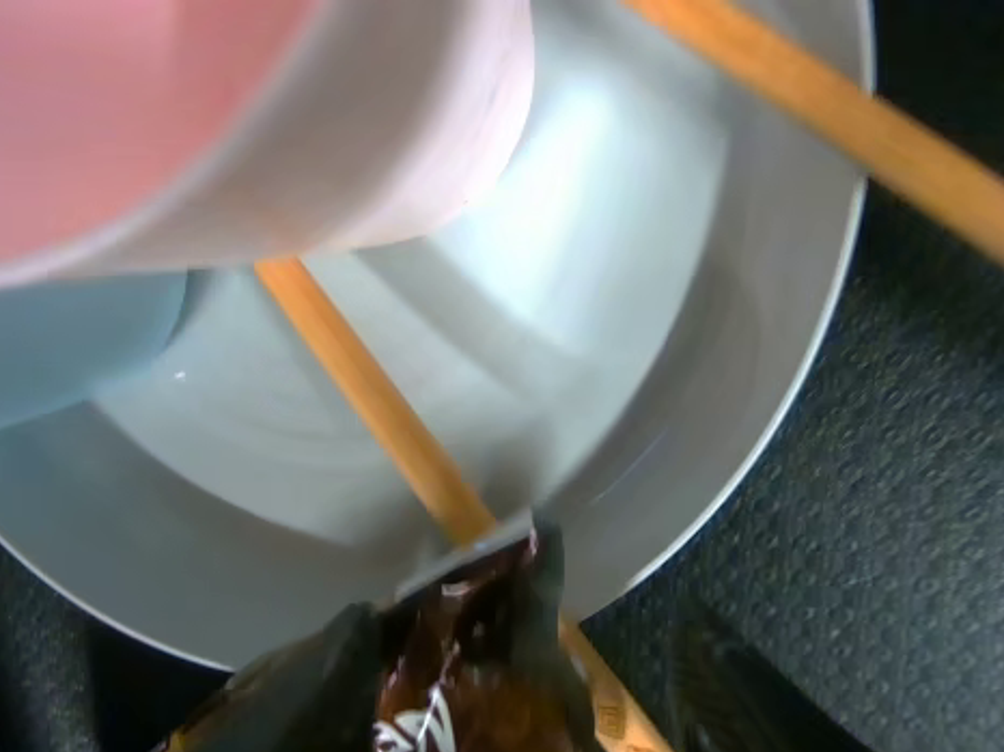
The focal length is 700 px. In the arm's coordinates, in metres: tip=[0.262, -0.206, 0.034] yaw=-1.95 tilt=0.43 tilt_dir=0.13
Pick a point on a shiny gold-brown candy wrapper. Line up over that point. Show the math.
Shiny gold-brown candy wrapper: pixel (466, 679)
Going straight down, the gripper lands at: (531, 624)
Gap right in the picture ≈ -0.008 m
Gap up in the picture ≈ -0.007 m
Picture right, in the arm's axes = (cos(yaw), sin(yaw)) = (cos(-1.95), sin(-1.95)) = (-0.370, -0.929)
Picture up, in the arm's axes = (-sin(yaw), cos(yaw)) = (0.929, -0.370)
Move = gap right × picture right + gap up × picture up = -0.008 × (-0.370, -0.929) + (-0.007) × (0.929, -0.370) = (-0.004, 0.010) m
New position = tip + move = (0.262, -0.206) + (-0.004, 0.010) = (0.258, -0.196) m
Distance to move = √((-0.004)² + 0.010²) = 0.011 m
Lined up to begin with (within 0.02 m)? 0.011 < 0.02, so yes
